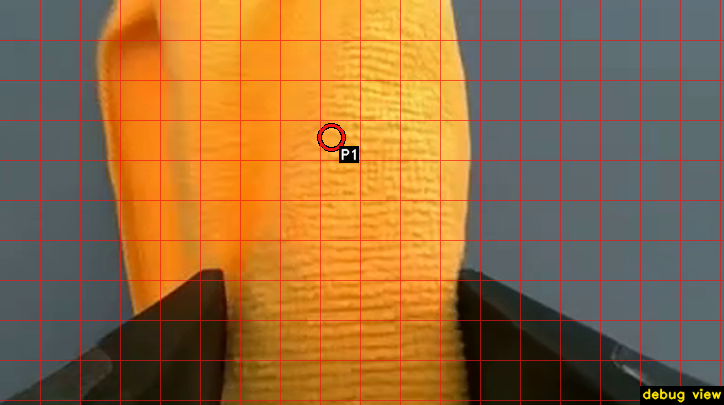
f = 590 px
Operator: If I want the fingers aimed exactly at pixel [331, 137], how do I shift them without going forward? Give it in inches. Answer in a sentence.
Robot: The move is 0.1 in to the left and 1.2 in up.
